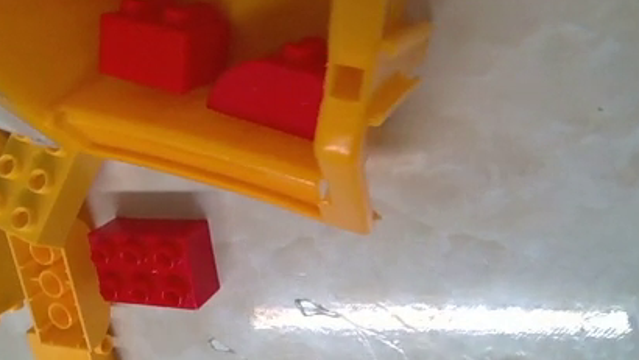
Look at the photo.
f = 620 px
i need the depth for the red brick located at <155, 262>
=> Its depth is about 24.1 centimetres.
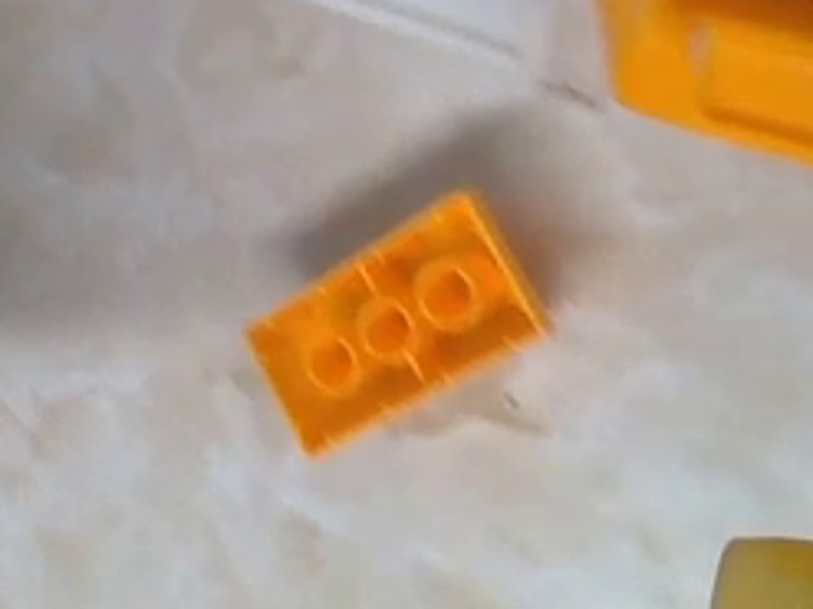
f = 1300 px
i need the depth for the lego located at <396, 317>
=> Its depth is about 26.5 centimetres.
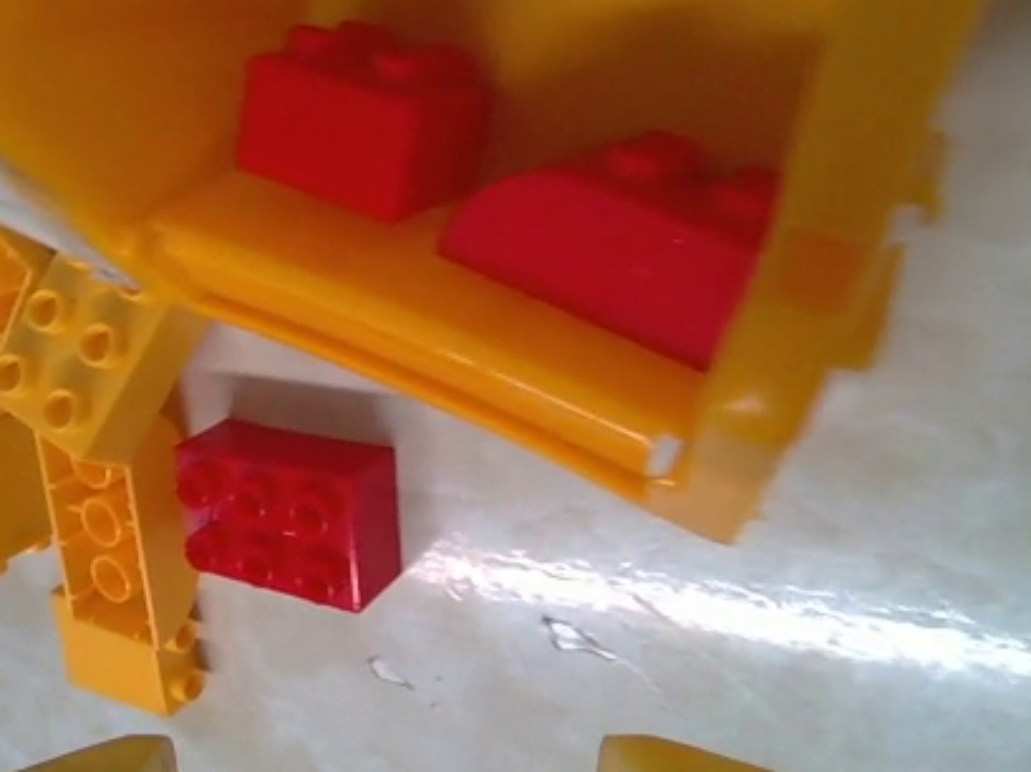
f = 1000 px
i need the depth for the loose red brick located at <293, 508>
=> Its depth is about 20.9 centimetres.
